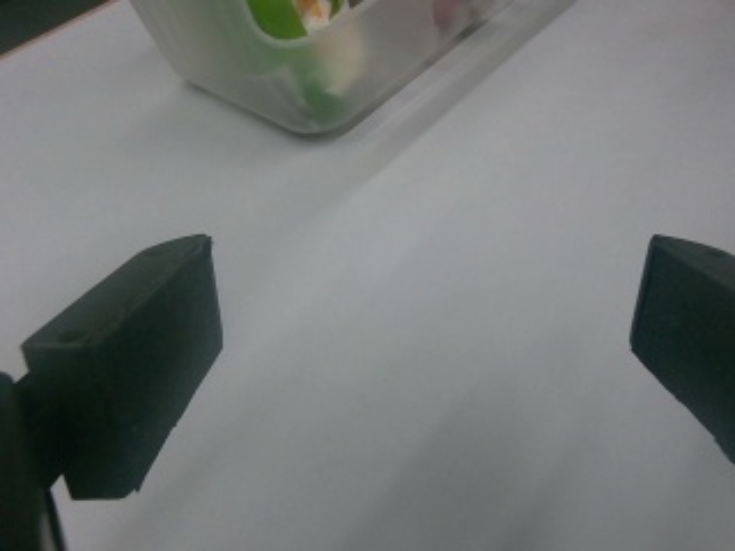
The surface at (614, 166) is at a depth of 19.1 centimetres.
In camera coordinates, the surface at (51, 166) has a depth of 26.2 centimetres.
Measured in 3D, the distance from the surface at (412, 37) to the surface at (614, 166) is 10.9 centimetres.
